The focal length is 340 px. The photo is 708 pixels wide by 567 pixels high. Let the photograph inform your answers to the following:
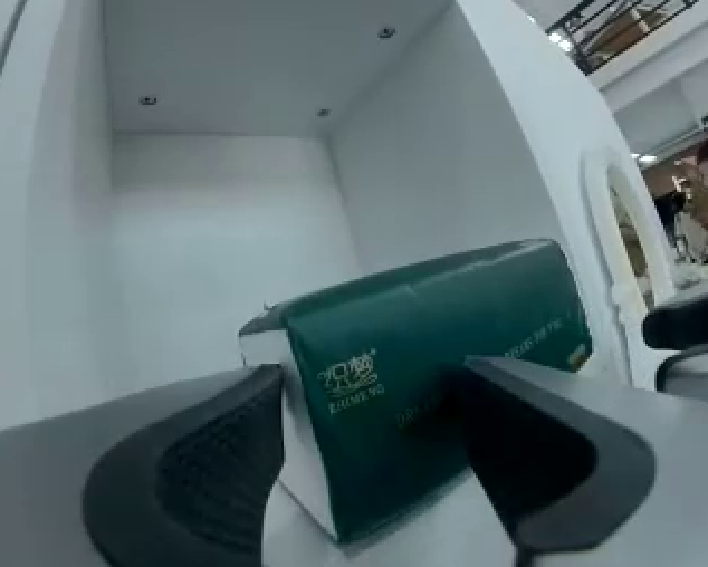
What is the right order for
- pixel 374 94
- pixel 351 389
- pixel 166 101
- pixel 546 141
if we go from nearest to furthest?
pixel 351 389 < pixel 166 101 < pixel 374 94 < pixel 546 141

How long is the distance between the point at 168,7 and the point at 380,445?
27.5 cm

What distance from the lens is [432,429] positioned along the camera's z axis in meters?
0.10

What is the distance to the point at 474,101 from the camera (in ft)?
0.75

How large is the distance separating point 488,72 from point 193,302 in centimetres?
32.9

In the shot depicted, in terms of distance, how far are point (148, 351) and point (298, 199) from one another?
226 mm

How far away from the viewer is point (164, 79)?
0.23 meters

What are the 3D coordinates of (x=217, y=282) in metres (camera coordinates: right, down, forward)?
(-0.135, 0.002, 0.327)

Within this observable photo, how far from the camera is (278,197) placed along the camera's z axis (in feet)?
1.22

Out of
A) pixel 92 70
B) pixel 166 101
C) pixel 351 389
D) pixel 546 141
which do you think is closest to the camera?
pixel 351 389

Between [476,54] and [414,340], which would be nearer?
[414,340]

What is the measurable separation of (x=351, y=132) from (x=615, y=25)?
4.44 m

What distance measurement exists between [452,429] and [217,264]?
0.29m

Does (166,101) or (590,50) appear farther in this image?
(590,50)

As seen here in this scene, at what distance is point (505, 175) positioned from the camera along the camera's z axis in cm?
22.5

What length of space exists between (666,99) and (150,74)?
15.718 ft

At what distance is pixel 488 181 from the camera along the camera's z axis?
239mm

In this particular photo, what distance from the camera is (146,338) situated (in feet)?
0.93

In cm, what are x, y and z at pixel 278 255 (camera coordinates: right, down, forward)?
(-8.3, -2.9, 36.4)

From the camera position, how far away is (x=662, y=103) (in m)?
2.68

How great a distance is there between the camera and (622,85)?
8.248 feet

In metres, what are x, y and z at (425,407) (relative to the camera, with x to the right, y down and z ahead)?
(0.021, 0.038, 0.102)

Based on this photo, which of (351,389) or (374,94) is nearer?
(351,389)
